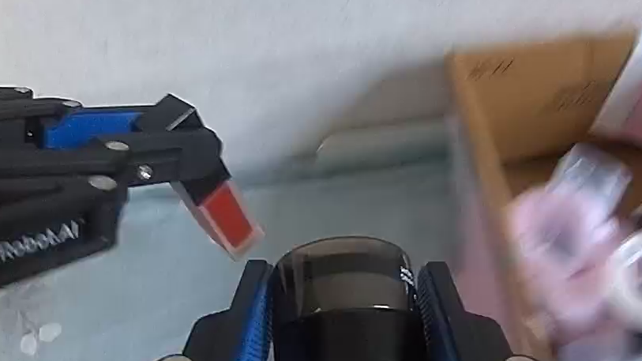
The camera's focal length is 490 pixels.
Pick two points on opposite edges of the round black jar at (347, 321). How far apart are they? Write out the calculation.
Actual span ≈ 3.2 cm
Edges: (274, 329), (419, 315)
Apparent span = √((419 - 274)² + (329 - 315)²) = 146 px
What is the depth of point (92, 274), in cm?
31.5
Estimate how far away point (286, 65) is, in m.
0.28
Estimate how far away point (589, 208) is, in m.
0.20
